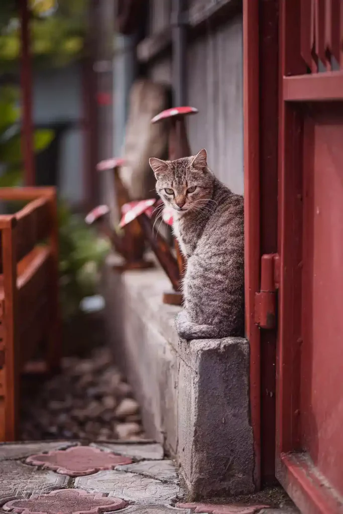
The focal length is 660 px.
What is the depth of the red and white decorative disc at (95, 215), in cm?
435.5
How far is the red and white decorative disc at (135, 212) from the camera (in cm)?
310.5
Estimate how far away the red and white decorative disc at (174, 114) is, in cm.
302.0
